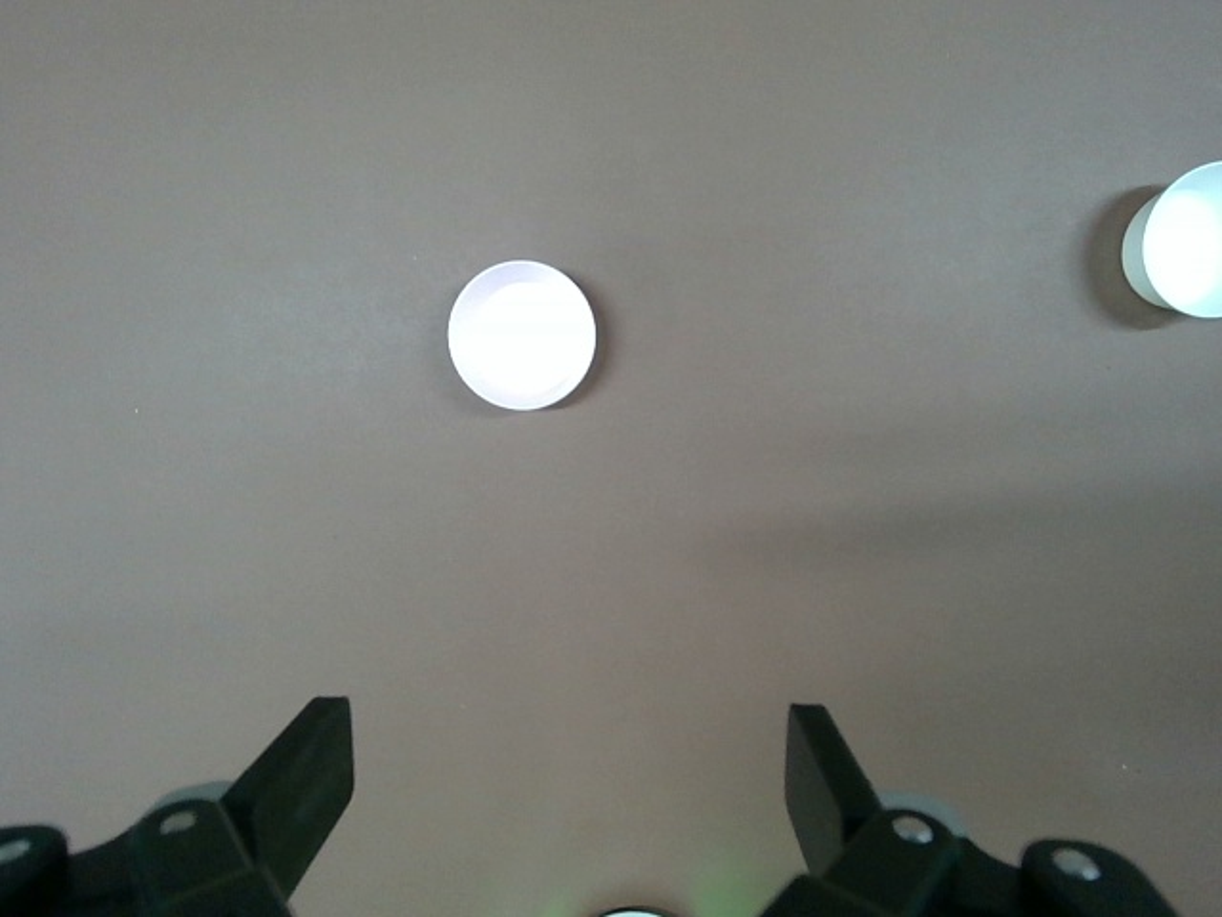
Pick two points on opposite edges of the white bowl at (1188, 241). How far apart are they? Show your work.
True span ≈ 10.0 cm
Edge pixels: (1170, 184), (1170, 310)
Span in the image = 310 - 184 = 126 px
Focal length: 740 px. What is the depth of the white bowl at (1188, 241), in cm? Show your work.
Distance from the camera = focal length · true span / span in the image = 740 · 10.0 / 126 = 58.7 cm
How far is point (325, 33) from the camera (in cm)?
60.6
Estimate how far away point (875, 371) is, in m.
0.63
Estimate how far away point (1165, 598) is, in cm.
65.3
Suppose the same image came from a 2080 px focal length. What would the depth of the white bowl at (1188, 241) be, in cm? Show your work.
Distance from the camera = focal length · true span / span in the image = 2080 · 10.0 / 126 = 165.1 cm
